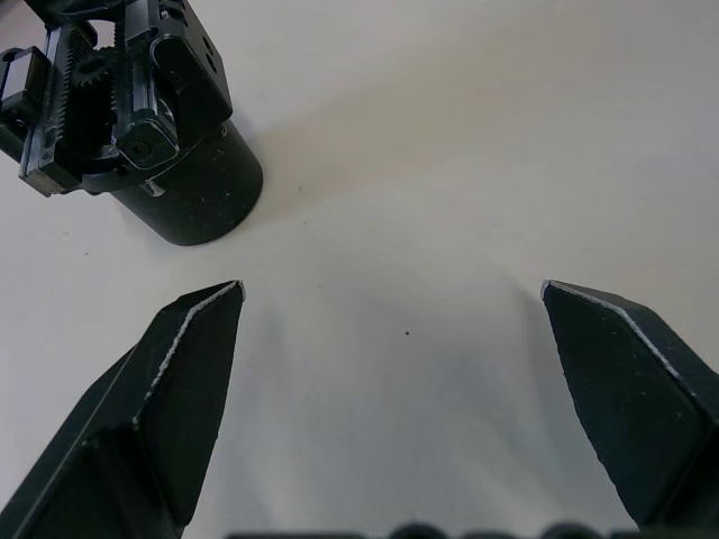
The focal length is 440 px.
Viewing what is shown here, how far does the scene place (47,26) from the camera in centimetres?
12.8

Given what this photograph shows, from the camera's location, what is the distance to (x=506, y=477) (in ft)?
0.332

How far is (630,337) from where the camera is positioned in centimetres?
7.1

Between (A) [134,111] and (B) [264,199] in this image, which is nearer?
(A) [134,111]

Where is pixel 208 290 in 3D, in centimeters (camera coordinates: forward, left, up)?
(9.4, 3.2, -0.5)

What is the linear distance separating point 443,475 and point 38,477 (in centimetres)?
8.2

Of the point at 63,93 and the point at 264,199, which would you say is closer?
the point at 63,93

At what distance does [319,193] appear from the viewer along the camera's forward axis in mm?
164

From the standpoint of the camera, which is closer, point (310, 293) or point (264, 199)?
point (310, 293)

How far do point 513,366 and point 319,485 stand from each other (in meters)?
0.058

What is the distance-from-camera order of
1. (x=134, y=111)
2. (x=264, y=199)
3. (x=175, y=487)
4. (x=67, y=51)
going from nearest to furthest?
(x=175, y=487) < (x=134, y=111) < (x=67, y=51) < (x=264, y=199)

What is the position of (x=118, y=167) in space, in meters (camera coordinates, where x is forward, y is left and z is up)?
(0.113, 0.062, 0.025)

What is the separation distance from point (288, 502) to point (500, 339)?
69 millimetres

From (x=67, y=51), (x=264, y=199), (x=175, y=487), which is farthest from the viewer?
(x=264, y=199)

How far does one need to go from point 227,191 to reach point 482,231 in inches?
3.49

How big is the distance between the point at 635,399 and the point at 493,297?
55mm

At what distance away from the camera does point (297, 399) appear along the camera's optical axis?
0.124m

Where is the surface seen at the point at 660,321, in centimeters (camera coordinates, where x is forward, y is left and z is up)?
(7.3, -5.1, -0.9)

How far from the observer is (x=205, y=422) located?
0.251 ft

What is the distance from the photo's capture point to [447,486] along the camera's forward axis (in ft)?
0.341

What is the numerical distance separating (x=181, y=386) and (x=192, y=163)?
9.2cm

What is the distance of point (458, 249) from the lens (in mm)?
133

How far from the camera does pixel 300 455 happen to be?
0.382 feet
